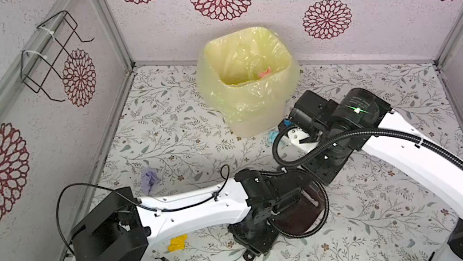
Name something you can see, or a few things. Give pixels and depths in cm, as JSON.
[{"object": "purple paper scrap", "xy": [149, 178], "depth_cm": 92.9}]
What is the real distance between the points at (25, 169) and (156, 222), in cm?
51.6
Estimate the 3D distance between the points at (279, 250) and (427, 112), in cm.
66.1
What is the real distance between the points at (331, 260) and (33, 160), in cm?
75.9
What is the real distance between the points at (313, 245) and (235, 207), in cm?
39.7
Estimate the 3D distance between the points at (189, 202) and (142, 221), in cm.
7.5
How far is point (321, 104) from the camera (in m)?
0.551
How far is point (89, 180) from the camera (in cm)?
99.0
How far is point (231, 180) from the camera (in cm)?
56.7
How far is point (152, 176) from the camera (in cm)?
93.3
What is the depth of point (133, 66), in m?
1.248
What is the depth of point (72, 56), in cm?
94.0
